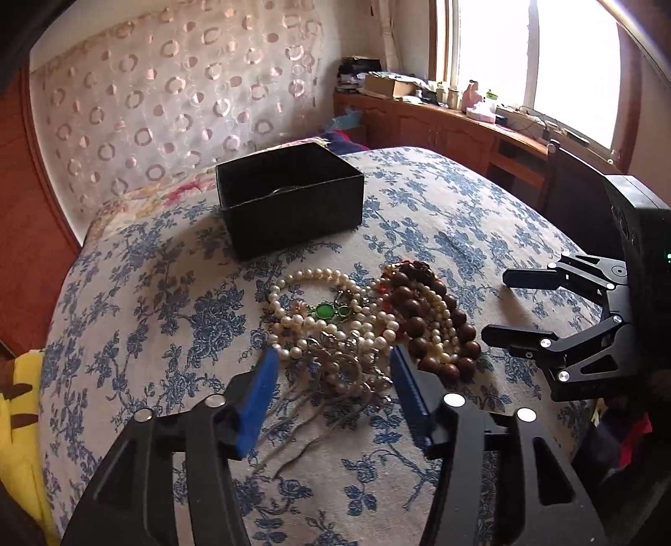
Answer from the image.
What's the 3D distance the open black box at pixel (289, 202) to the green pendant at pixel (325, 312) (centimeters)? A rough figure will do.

~10 centimeters

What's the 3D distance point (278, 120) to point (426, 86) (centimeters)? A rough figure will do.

~119 centimeters

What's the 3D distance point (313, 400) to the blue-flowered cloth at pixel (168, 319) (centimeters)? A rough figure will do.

~14 centimeters

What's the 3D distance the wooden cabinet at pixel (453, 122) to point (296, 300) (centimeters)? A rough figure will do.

~146 centimeters

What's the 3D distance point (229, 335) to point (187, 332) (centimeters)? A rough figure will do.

~4 centimeters

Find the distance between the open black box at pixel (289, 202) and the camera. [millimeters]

~203 millimeters

